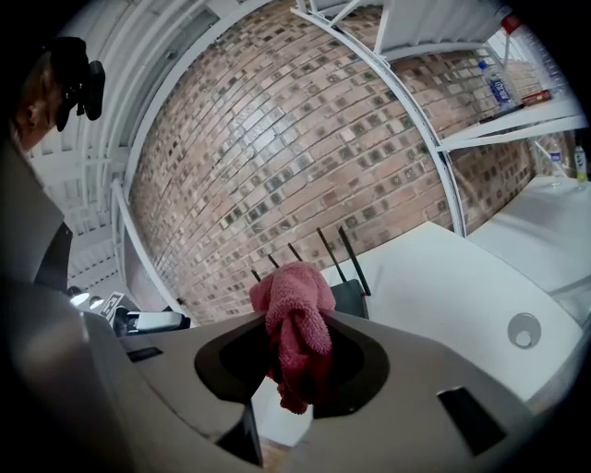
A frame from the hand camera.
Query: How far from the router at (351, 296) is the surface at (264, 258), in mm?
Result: I'd say 505mm.
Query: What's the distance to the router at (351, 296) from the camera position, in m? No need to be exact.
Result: The depth is 0.34m.
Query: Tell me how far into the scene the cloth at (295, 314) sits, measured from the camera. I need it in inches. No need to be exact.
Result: Maybe 3in.
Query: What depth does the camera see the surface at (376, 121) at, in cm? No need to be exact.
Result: I'd estimate 40cm.
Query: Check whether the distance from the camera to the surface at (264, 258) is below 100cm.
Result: Yes.
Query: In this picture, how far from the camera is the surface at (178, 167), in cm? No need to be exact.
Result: The camera is 72cm from the surface at (178, 167).
